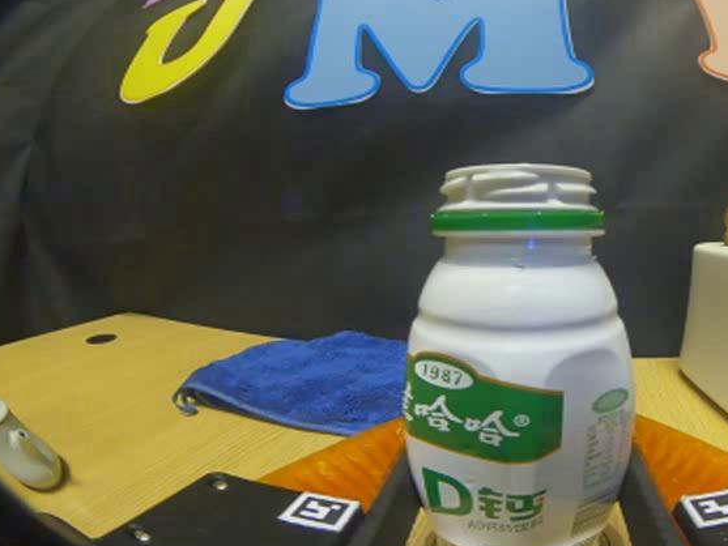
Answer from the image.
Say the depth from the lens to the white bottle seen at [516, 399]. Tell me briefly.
7.3 centimetres from the camera.
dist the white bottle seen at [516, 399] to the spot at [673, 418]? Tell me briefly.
26.5 centimetres
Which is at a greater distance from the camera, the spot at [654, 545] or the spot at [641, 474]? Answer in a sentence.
My answer is the spot at [641, 474].
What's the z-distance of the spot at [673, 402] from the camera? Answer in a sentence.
The camera is 23.8 centimetres from the spot at [673, 402].
